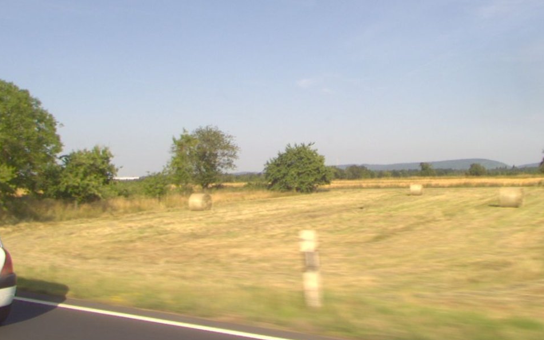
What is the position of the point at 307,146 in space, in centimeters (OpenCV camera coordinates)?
(508, -322, 7959)

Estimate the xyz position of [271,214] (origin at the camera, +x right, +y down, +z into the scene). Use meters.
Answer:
(-0.05, 2.88, 37.88)

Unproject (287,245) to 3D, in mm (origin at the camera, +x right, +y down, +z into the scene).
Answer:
(553, 2515, 19478)

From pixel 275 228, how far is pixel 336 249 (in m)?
10.00

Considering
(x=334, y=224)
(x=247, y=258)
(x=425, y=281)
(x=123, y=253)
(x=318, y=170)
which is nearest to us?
(x=425, y=281)

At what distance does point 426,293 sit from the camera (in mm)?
10307

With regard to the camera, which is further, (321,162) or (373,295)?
(321,162)

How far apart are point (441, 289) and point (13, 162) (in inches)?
1241

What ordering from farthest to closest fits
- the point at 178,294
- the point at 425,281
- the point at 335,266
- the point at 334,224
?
the point at 334,224
the point at 335,266
the point at 425,281
the point at 178,294

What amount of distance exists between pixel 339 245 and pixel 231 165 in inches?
2253

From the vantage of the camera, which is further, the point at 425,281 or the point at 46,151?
the point at 46,151

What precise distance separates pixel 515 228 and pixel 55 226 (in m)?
22.8

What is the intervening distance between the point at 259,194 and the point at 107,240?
4612 centimetres

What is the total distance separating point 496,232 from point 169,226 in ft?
51.9

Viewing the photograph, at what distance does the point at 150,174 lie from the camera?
51837 millimetres

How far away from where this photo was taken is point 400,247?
1778 centimetres

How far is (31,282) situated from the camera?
18.6ft

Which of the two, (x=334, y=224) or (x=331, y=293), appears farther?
(x=334, y=224)

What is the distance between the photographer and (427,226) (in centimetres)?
2518

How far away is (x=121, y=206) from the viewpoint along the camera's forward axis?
42932 mm

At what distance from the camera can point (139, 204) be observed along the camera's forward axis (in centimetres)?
4574

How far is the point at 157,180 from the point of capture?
167ft

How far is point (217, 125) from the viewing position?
73913mm
